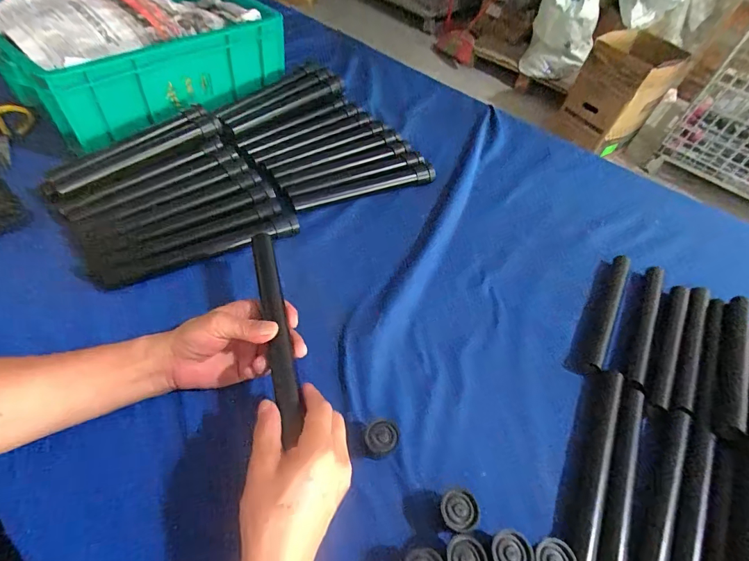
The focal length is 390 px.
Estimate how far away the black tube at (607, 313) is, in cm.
53.9
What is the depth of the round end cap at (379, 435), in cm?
39.8
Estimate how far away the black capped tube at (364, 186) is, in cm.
63.3
